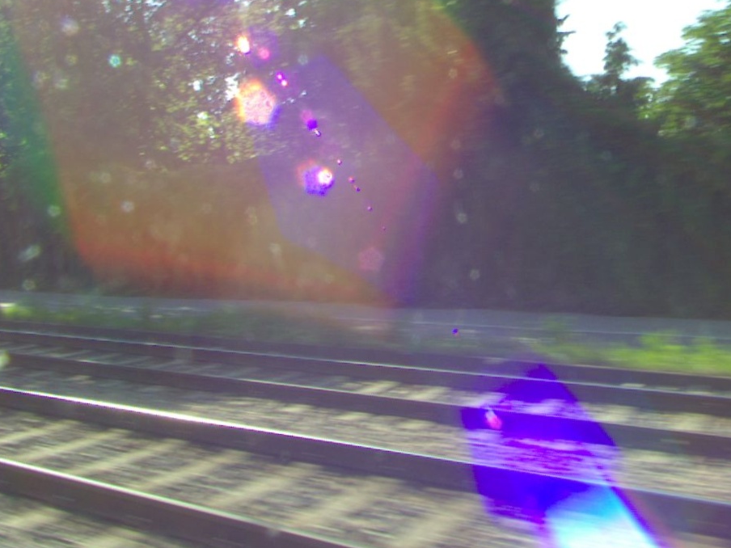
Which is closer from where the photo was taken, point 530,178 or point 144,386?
point 144,386

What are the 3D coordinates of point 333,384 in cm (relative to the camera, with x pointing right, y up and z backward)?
(-35, -118, -889)

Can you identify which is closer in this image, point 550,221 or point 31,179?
point 550,221

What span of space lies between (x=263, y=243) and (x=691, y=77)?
1403cm

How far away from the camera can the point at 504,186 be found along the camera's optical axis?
47.4 feet

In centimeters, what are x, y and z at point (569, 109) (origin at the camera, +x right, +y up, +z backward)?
(366, 283, -1399)

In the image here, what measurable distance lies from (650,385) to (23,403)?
19.9ft

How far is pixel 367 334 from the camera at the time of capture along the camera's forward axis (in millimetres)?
11147

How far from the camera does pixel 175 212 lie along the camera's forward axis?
19378 mm

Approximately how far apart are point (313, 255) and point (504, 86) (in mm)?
5595

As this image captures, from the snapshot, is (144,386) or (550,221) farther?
(550,221)

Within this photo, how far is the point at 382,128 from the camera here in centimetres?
1547

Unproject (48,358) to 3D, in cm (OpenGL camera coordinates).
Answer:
(-442, -113, -1132)

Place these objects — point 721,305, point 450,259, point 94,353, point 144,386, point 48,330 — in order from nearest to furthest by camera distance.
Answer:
1. point 144,386
2. point 94,353
3. point 721,305
4. point 48,330
5. point 450,259

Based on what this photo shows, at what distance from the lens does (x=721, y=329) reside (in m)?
11.8

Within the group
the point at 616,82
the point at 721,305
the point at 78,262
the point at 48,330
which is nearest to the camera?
the point at 721,305

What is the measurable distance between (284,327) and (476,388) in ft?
12.8

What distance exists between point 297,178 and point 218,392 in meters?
9.59

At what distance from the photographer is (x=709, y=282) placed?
41.4 ft

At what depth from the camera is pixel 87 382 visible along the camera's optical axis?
361 inches

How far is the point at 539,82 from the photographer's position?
1473 cm

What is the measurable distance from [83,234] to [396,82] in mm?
9716

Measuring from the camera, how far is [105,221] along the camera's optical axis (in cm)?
2075
